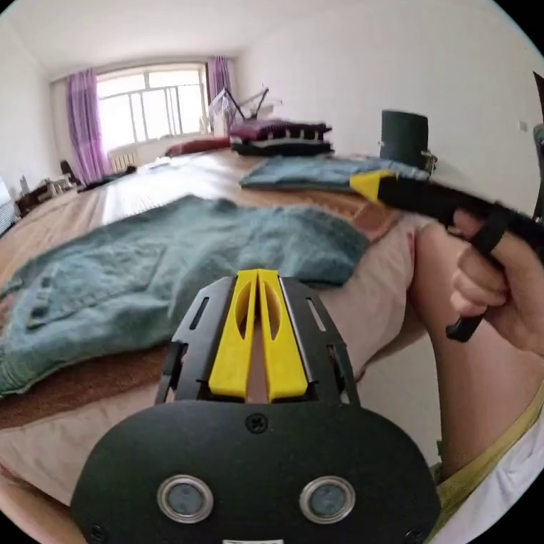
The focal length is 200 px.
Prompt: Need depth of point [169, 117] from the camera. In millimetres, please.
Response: 3190 mm

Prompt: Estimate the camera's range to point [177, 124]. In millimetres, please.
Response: 3382 mm

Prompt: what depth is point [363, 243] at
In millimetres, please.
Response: 256 mm

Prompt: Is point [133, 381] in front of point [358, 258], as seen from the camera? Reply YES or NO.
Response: YES

